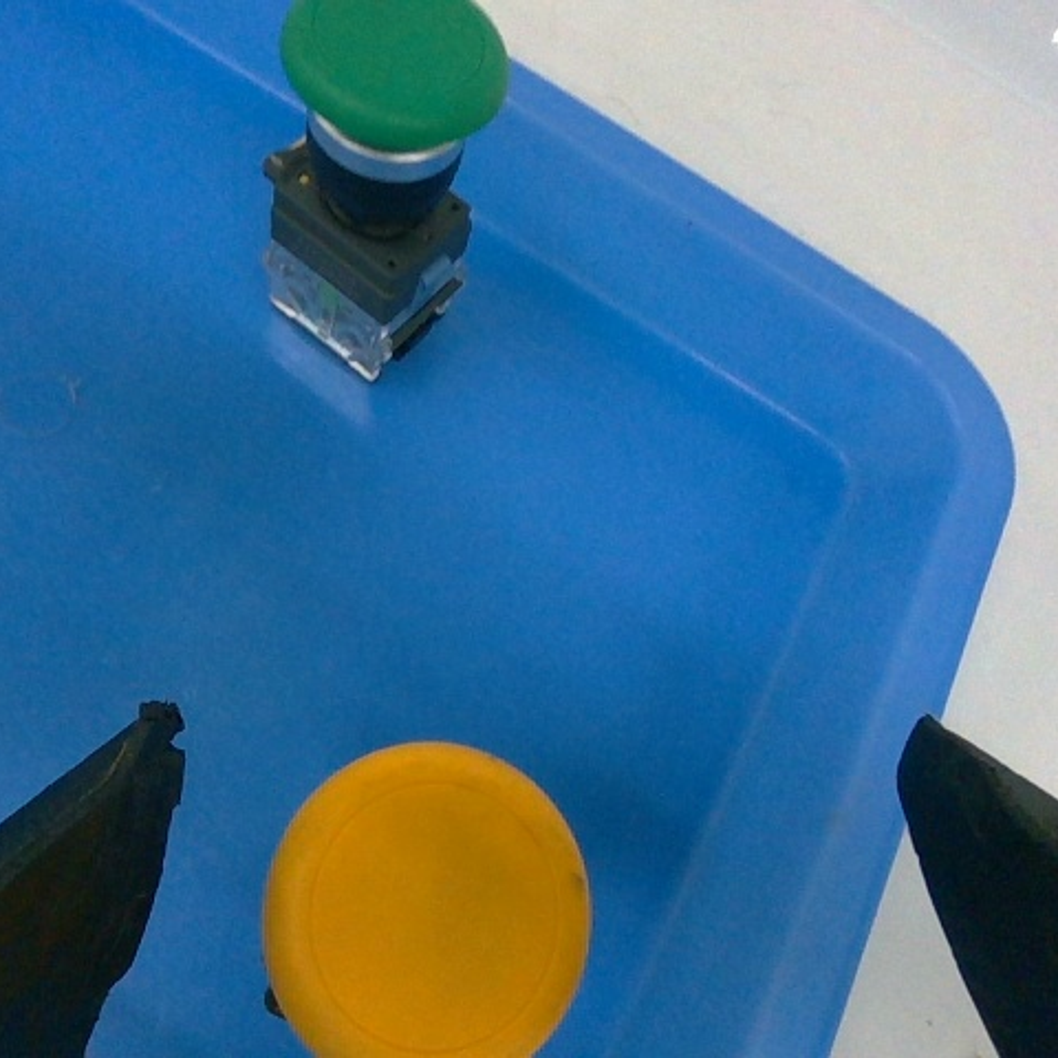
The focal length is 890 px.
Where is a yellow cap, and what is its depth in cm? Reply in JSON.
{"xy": [428, 895], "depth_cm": 9.9}
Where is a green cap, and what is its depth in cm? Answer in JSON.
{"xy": [395, 58], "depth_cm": 14.2}
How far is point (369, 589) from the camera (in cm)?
18.8
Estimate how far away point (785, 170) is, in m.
0.26
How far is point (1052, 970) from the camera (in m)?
0.08
